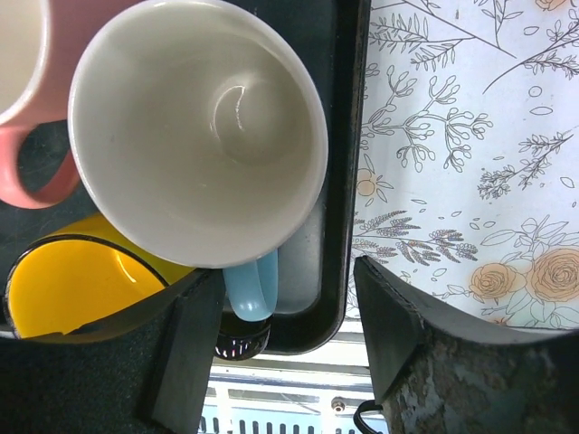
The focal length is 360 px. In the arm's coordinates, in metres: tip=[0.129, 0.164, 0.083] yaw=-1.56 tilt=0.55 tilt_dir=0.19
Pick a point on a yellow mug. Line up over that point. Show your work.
Yellow mug: pixel (83, 273)
Spot straight below the gripper: (306, 211)
Offset right in the picture ≈ -0.126 m
Offset up in the picture ≈ -0.029 m
Picture right, in the arm's axes = (cos(yaw), sin(yaw)) = (cos(-1.56), sin(-1.56)) = (0.011, -1.000)
Picture up, in the arm's axes = (-sin(yaw), cos(yaw)) = (1.000, 0.011)
Move = offset right × picture right + offset up × picture up = -0.126 × (0.011, -1.000) + (-0.029) × (1.000, 0.011) = (-0.030, 0.126) m
New position = tip + move = (0.129, 0.164) + (-0.030, 0.126) = (0.099, 0.290) m
Distance to move = √((-0.030)² + 0.126²) = 0.130 m
Lined up already (within 0.02 m)? 0.130 ≥ 0.02, so no
